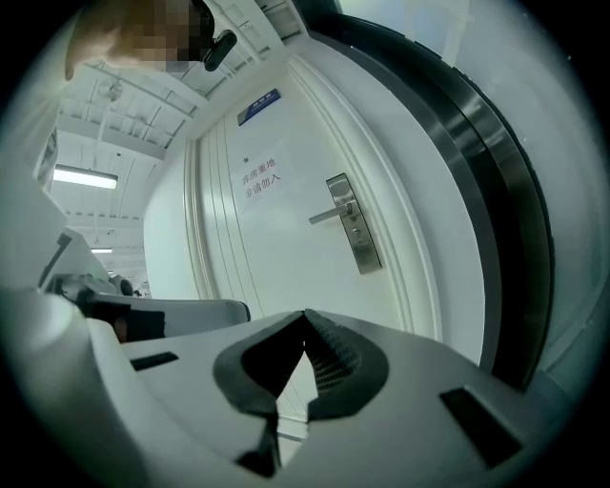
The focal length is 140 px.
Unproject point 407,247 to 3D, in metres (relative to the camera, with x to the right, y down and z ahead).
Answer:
(0.275, 0.015, 0.342)

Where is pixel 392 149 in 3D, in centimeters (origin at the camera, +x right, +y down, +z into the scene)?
(27.0, -29.0, 36.5)

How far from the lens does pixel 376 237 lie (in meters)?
0.41

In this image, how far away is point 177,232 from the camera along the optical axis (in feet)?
2.59

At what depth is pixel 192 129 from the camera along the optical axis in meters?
0.76

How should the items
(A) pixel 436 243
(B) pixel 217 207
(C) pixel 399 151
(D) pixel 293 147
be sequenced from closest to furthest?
(A) pixel 436 243 → (C) pixel 399 151 → (D) pixel 293 147 → (B) pixel 217 207

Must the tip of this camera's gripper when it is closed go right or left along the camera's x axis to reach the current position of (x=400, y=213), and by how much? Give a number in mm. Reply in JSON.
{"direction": "right", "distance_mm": 266}

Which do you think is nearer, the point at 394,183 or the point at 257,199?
the point at 394,183

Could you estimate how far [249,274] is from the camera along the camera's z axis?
1.974 ft

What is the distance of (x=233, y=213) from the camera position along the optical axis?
64.4 cm

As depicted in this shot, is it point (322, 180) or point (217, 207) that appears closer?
point (322, 180)

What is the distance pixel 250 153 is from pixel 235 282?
2.075 feet

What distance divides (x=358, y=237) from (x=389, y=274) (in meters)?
0.14

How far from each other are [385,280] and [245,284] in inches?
22.22

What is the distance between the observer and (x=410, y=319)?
1.108 feet

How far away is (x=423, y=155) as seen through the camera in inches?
12.97

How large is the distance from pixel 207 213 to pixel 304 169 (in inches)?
24.29

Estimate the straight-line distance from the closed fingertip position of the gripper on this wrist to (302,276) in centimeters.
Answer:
40.8

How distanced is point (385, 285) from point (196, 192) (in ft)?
3.60

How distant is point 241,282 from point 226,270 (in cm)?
11.8

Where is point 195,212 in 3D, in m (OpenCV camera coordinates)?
(-0.659, -0.179, 0.734)

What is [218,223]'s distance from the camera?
27.12 inches

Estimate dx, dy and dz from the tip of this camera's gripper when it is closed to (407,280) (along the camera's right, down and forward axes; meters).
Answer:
(0.288, 0.054, 0.236)

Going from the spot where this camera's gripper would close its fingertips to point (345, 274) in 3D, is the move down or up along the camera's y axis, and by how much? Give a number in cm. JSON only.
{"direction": "down", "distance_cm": 5.4}

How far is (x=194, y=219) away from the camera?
2.413 feet

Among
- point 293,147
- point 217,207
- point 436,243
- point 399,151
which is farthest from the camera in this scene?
point 217,207

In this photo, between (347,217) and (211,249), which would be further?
(211,249)
